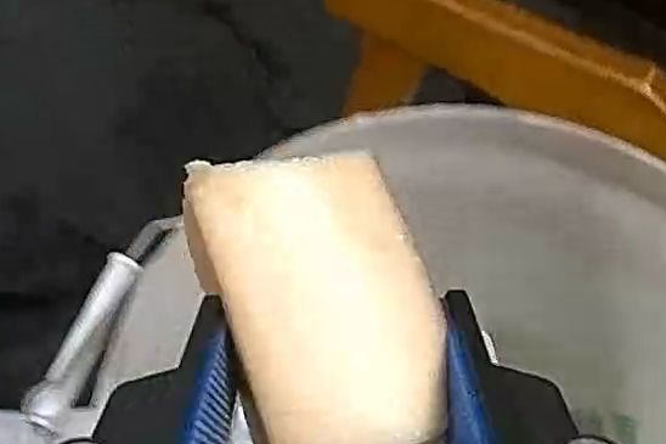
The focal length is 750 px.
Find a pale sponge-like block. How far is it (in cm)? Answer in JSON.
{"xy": [314, 269], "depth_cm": 10.7}
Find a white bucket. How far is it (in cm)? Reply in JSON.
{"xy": [583, 252], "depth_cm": 29.7}
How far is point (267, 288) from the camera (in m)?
0.106
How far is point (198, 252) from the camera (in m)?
0.115
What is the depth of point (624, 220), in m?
0.279
